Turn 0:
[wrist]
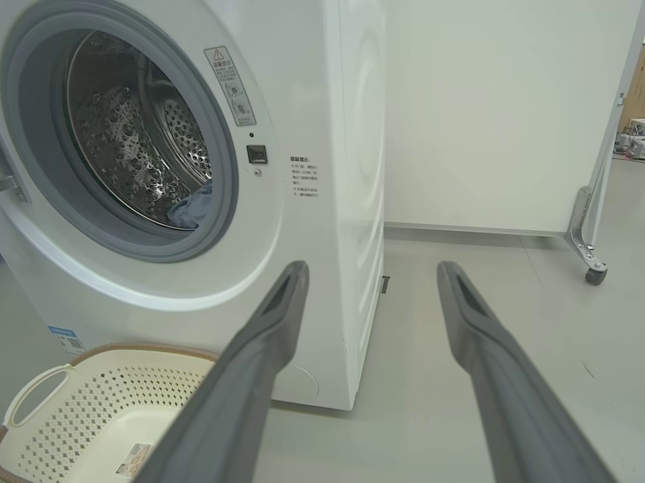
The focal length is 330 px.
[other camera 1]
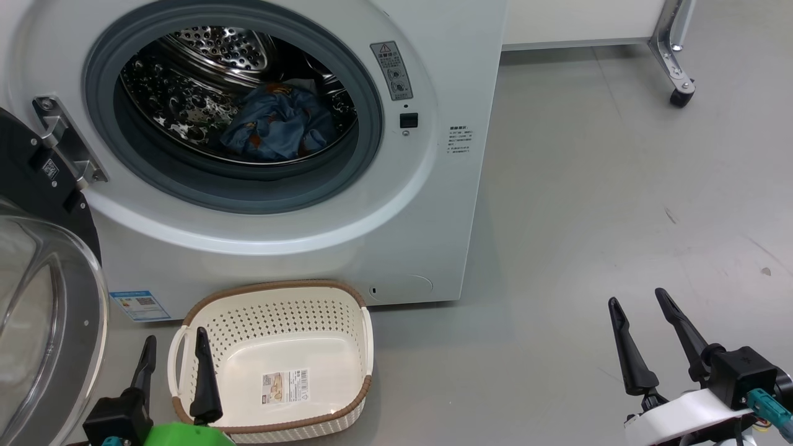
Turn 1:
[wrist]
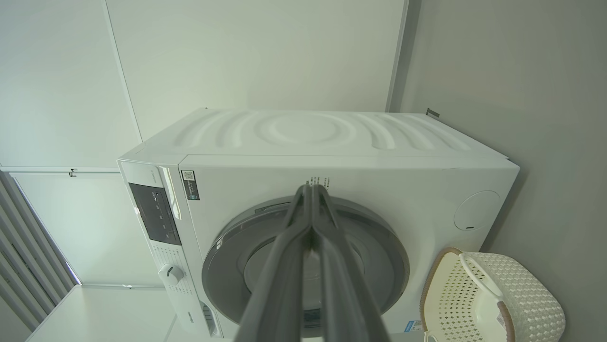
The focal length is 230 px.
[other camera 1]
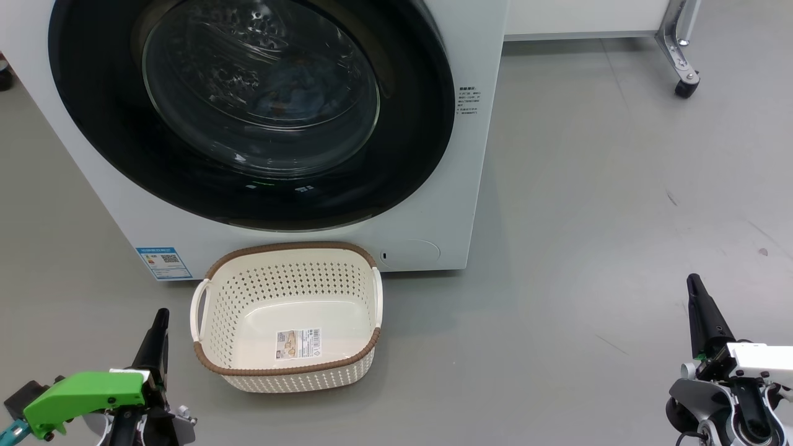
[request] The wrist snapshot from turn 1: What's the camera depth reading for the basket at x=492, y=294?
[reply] Looks like 37cm.
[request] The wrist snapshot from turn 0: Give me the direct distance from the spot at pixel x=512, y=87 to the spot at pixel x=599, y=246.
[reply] That's roughly 59cm.
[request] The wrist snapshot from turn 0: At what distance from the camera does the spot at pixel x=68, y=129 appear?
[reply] Around 49cm.
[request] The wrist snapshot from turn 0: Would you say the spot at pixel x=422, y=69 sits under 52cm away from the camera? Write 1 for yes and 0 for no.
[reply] 0
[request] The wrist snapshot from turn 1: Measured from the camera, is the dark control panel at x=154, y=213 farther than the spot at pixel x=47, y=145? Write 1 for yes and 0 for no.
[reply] 0
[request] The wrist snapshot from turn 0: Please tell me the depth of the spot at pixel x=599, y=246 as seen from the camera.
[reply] Around 95cm.
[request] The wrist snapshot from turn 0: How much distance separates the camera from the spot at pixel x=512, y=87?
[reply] I'd estimate 77cm.
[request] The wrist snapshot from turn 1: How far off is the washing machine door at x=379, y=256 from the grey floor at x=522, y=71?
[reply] Roughly 48cm.
